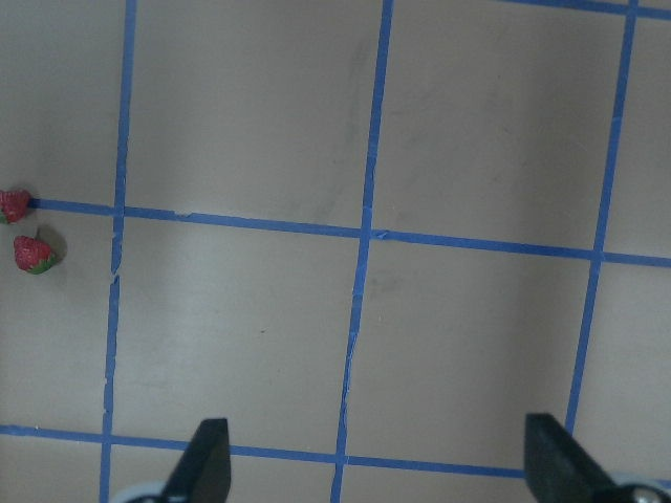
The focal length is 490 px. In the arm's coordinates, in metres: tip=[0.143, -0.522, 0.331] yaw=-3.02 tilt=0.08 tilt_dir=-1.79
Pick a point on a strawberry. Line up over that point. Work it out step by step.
Strawberry: pixel (34, 256)
Going straight down, the gripper lands at: (344, 301)
Gap right in the image ≈ -0.289 m
Gap up in the image ≈ 0.052 m
Image right, in the arm's axes = (cos(yaw), sin(yaw)) = (cos(-3.02), sin(-3.02)) = (-0.993, -0.121)
Image up, in the arm's axes = (-sin(yaw), cos(yaw)) = (0.121, -0.993)
Move = gap right × image right + gap up × image up = -0.289 × (-0.993, -0.121) + 0.052 × (0.121, -0.993) = (0.293, -0.017) m
Target = tip + move = (0.143, -0.522) + (0.293, -0.017) = (0.436, -0.539) m
Length of the move = √(0.293² + (-0.017)²) = 0.293 m
Lined up before the move (within 0.02 m)? 0.293 ≥ 0.02, so no
